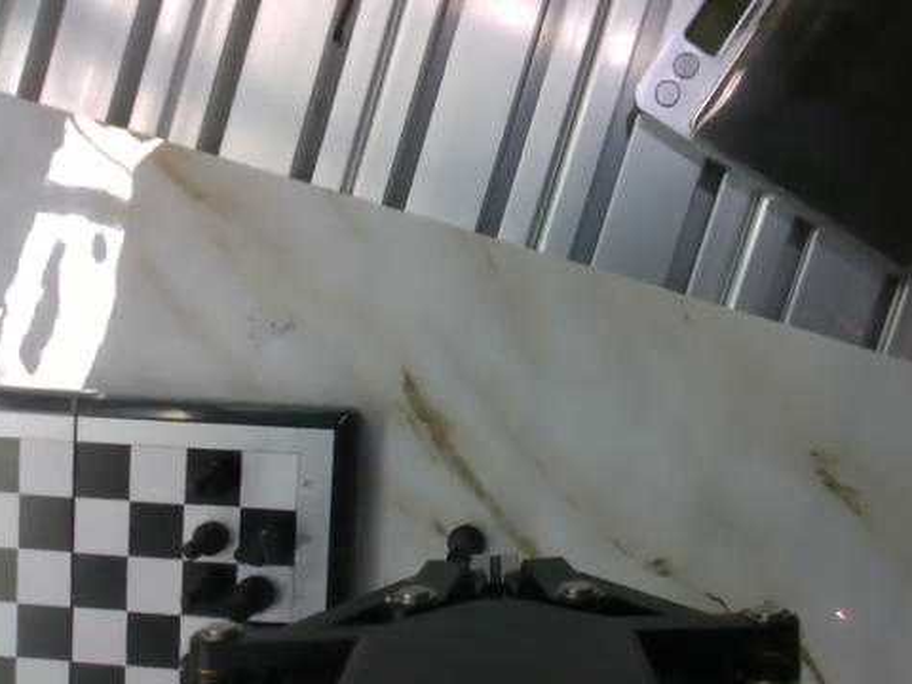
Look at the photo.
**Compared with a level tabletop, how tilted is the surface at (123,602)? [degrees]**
About 2 deg

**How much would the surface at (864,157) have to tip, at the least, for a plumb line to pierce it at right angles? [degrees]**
About 2 deg

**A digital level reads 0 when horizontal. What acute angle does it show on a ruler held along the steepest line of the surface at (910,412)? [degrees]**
About 0 deg

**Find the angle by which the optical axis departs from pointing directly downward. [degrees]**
About 7 deg

